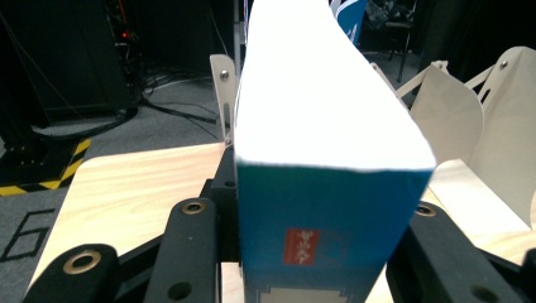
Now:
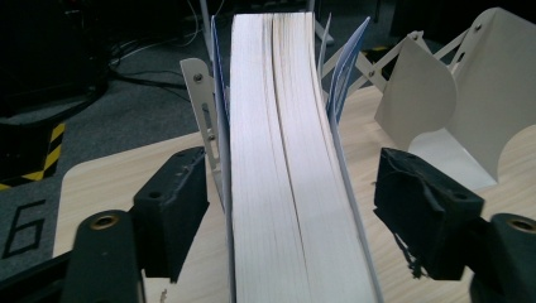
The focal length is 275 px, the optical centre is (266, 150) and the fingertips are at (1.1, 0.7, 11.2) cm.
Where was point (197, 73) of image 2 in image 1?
[225, 71]
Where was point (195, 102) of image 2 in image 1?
[217, 99]
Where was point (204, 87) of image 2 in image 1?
[229, 87]
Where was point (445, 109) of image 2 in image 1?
[471, 134]
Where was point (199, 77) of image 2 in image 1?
[225, 75]
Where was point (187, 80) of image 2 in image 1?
[215, 77]
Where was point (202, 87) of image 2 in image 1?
[228, 86]
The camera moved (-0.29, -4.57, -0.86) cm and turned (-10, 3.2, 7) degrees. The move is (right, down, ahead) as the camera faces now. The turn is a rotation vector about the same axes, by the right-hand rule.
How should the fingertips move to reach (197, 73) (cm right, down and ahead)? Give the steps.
In image 1: (225, 71)
Lens distortion: small
Corrected for the turn = (225, 71) rotated by (10, -3.2, -7) degrees = (193, 22)
Disparity in y = 22 - 73 = -51 px
Pixels from centre = 22 - 150 = -128 px
Depth = (focal length · move down - pixels from centre · move ahead) / disparity = (275 · (-4.57) - (-128) · (-0.86)) / (-51) = (-1256.75 - 110.08) / (-51) = -1366.83 / (-51) = 26.8 cm
Right of the camera = (x - centre x) · depth / focal length = (197 - 266) · 26.8 / 275 = -6.7 cm
Down from the camera = (y - centre y) · depth / focal length = (73 - 150) · 26.8 / 275 = -7.5 cm
Offset = (right, down, depth) - fingertips = (-6.7, -7.5, 26.8) - (1.1, 0.7, 11.2) = (-7.8, -8.2, 15.6) cm
Between the fingers? no
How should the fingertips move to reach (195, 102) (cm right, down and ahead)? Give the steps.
In image 1: (217, 99)
Lens distortion: small
Corrected for the turn = (217, 99) rotated by (10, -3.2, -7) degrees = (189, 54)
Disparity in y = 54 - 102 = -48 px
Pixels from centre = 54 - 150 = -96 px
Depth = (focal length · move down - pixels from centre · move ahead) / disparity = (275 · (-4.57) - (-96) · (-0.86)) / (-48) = (-1256.75 - 82.56) / (-48) = -1339.31 / (-48) = 27.9 cm
Right of the camera = (x - centre x) · depth / focal length = (195 - 266) · 27.9 / 275 = -7.2 cm
Down from the camera = (y - centre y) · depth / focal length = (102 - 150) · 27.9 / 275 = -4.9 cm
Offset = (right, down, depth) - fingertips = (-7.2, -4.9, 27.9) - (1.1, 0.7, 11.2) = (-8.3, -5.6, 16.7) cm
Between the fingers? no
